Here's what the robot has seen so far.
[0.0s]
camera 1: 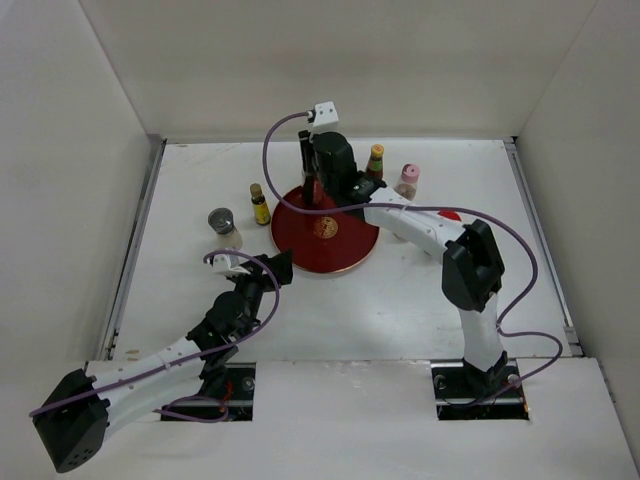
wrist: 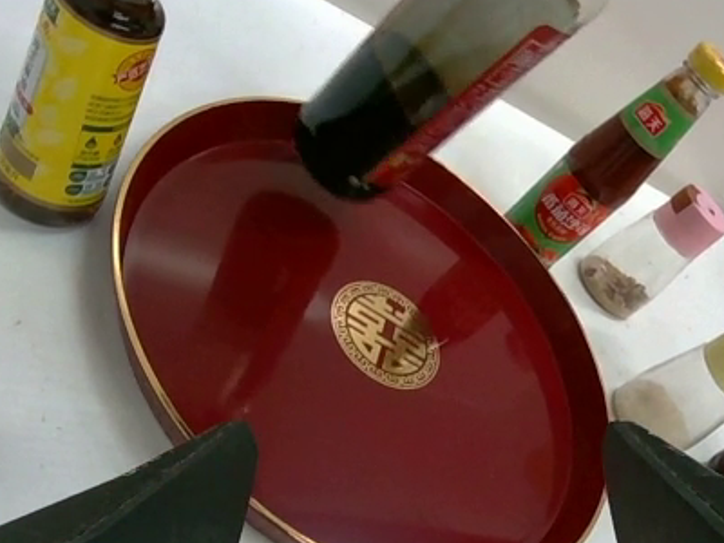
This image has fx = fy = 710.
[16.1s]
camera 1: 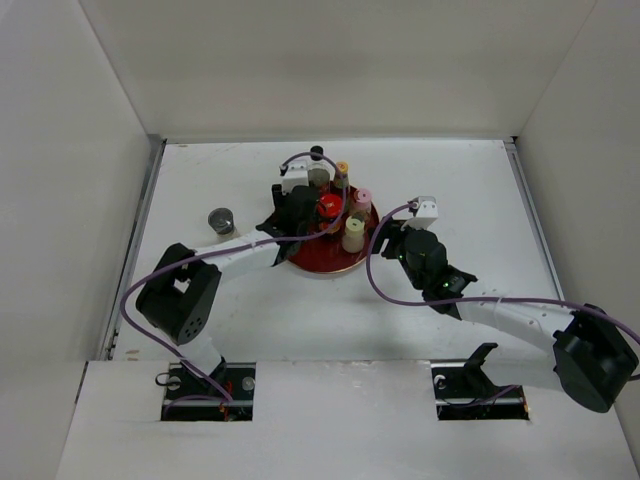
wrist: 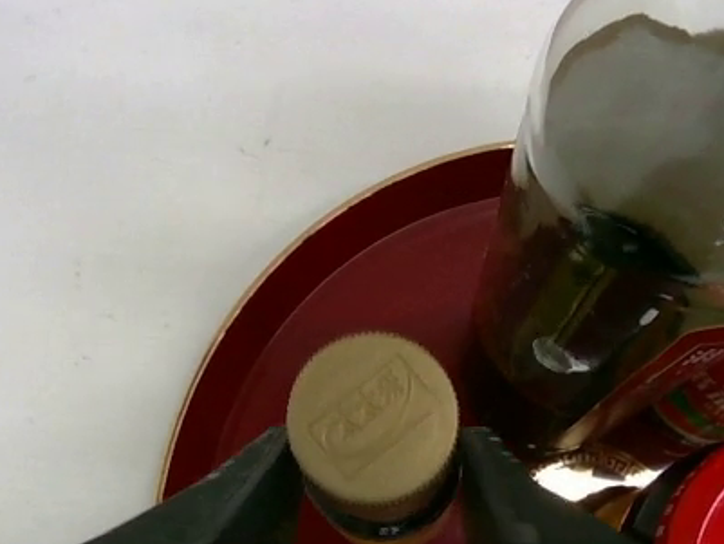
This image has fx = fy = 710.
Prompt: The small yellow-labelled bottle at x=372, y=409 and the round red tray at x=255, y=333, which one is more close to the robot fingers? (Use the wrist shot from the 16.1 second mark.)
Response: It's the small yellow-labelled bottle.

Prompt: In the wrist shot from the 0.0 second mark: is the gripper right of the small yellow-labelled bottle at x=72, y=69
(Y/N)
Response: Y.

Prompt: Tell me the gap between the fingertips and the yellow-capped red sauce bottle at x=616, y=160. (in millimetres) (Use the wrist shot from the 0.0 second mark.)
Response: roughly 356 mm

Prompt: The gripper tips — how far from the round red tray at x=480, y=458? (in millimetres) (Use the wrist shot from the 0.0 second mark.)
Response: My estimate: 241 mm.

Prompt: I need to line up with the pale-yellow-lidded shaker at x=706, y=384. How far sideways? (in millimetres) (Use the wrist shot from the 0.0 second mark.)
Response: Maybe 172 mm right.

